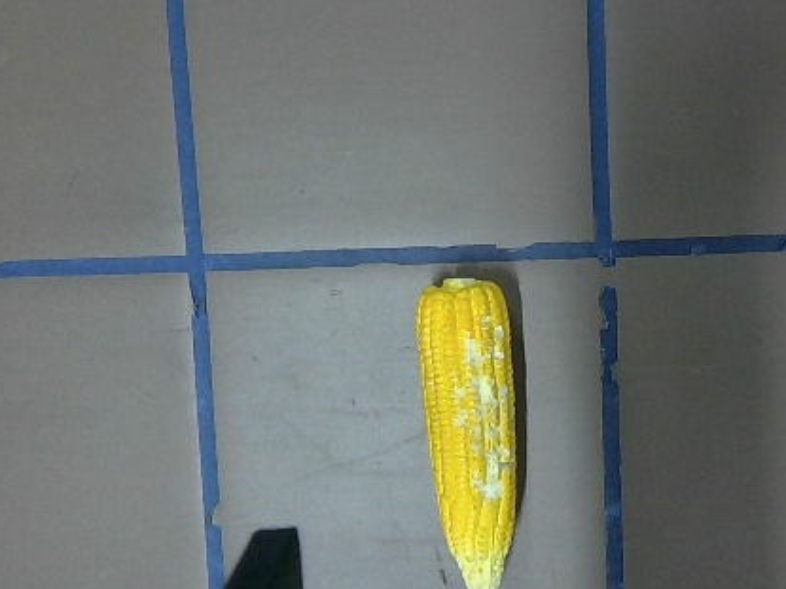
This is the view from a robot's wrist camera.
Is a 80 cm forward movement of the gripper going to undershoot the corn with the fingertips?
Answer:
nope
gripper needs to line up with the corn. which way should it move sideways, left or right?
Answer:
left
